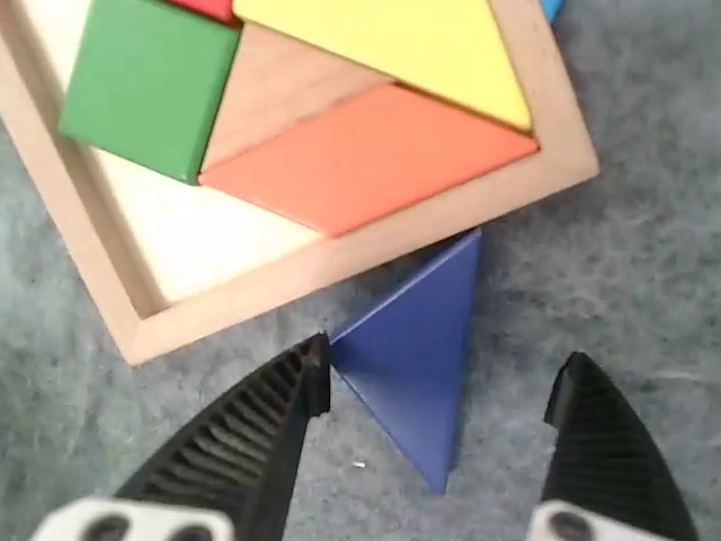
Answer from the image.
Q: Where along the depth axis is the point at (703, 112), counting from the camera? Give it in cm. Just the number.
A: 10.7
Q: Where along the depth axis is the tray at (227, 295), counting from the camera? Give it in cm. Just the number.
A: 12.2
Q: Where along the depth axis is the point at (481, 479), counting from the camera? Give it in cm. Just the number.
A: 13.0
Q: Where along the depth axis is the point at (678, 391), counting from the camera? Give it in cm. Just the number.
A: 11.8
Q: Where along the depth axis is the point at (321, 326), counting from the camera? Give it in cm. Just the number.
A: 12.8
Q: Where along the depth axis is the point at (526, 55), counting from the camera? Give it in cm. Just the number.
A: 10.2
